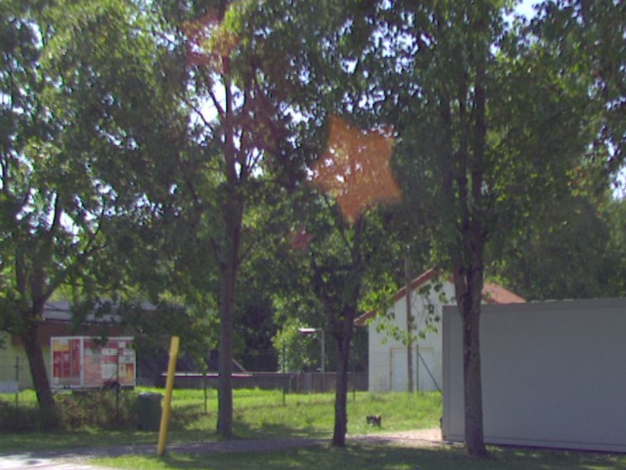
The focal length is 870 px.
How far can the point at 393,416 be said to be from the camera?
91.5 feet

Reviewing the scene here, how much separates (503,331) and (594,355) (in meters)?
2.04

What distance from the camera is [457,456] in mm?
14820

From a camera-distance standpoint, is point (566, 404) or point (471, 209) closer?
point (471, 209)

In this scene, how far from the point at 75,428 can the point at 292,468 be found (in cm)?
1300

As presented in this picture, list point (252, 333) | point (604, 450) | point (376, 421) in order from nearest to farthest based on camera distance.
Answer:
point (604, 450)
point (376, 421)
point (252, 333)

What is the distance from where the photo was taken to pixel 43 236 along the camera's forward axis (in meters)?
22.4

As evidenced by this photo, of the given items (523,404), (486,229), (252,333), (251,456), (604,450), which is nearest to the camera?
(486,229)

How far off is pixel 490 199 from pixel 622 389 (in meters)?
5.12

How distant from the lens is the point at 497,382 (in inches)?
701

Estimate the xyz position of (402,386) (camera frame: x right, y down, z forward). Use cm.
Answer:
(373, 612, 3569)

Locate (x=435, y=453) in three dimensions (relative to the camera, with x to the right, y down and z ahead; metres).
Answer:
(2.29, 3.95, 15.77)

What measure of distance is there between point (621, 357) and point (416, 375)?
19416 millimetres

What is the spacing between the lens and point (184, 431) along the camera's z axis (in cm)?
2461

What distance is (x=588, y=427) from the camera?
1646 centimetres

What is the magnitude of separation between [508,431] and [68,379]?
20715 millimetres

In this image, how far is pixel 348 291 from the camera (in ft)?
54.7

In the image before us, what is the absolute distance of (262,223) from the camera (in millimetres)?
20604

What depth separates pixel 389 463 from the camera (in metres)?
14.0

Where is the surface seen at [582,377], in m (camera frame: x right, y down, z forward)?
(5.31, 2.71, 16.67)

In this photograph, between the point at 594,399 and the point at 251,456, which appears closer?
the point at 251,456

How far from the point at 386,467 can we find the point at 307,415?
45.1 feet

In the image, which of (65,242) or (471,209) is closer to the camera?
(471,209)
